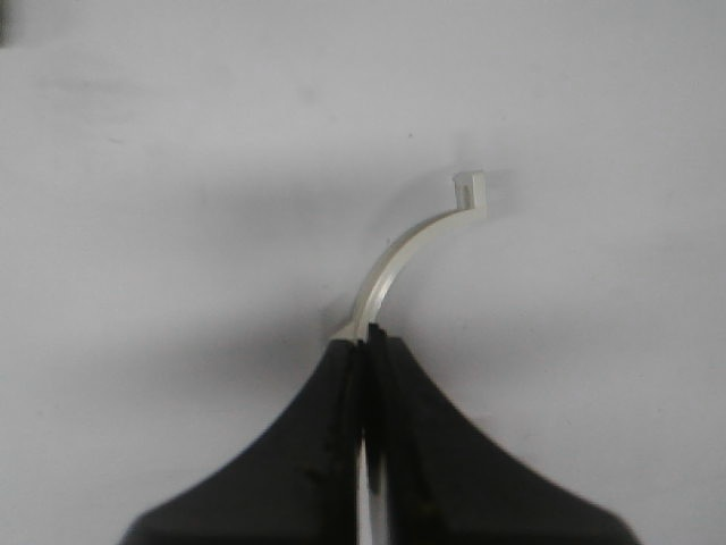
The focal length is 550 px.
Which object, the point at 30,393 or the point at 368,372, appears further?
the point at 30,393

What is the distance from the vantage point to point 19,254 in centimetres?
22.1

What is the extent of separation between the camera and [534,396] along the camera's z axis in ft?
0.852

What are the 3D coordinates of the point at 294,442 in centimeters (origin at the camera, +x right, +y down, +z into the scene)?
(-1.0, 2.7, 7.9)

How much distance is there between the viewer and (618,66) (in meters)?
0.260

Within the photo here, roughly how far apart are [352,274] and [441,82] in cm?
9.4

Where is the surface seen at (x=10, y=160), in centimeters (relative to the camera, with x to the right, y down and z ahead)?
(-13.8, -3.4, 21.9)

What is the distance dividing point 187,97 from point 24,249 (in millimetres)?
88

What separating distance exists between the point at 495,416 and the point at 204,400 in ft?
0.425

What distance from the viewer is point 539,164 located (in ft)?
0.841

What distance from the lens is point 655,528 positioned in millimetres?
270

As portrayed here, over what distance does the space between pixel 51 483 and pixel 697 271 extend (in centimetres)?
30.0

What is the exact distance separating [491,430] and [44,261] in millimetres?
204

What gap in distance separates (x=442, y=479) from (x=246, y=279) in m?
0.179

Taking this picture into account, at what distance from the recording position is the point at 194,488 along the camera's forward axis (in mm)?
66

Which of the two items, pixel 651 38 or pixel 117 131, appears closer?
pixel 117 131

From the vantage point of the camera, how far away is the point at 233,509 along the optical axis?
60 mm

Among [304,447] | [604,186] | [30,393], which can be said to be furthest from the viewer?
[604,186]

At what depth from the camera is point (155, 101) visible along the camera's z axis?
0.227 m

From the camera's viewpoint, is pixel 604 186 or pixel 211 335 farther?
pixel 604 186

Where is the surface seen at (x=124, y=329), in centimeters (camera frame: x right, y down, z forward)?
(-9.8, 3.4, 22.8)

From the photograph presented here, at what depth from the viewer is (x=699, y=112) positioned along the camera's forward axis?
26.7cm

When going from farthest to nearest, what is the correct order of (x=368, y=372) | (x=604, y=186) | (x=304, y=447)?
1. (x=604, y=186)
2. (x=368, y=372)
3. (x=304, y=447)
